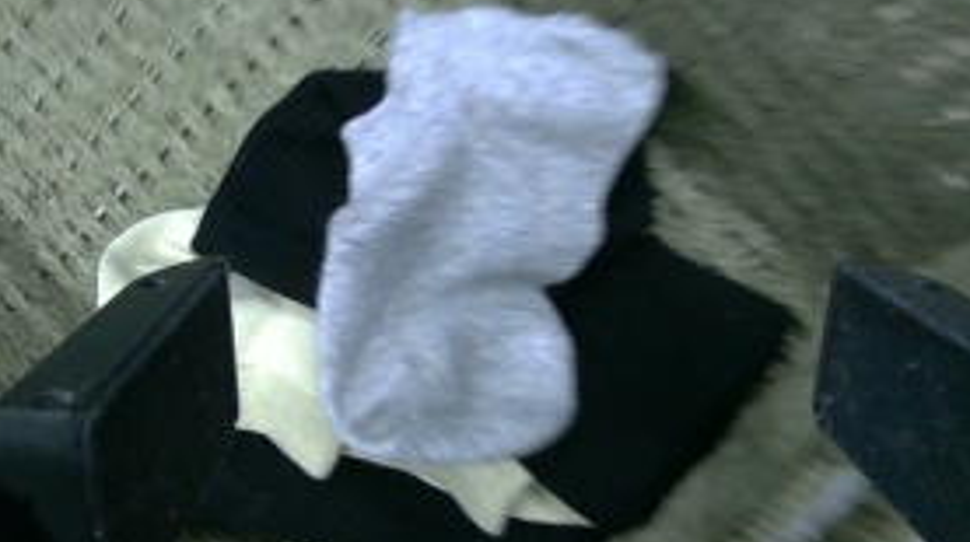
**How long is the grey sock at (470, 236) physically?**
11.3cm

**depth from camera for the grey sock at (470, 236)**
18.4cm

**What depth would a depth sensor at the camera report for the cream sock at (267, 347)?**
21.5cm

**Say the depth of the black sock at (674, 340).**
20.2cm

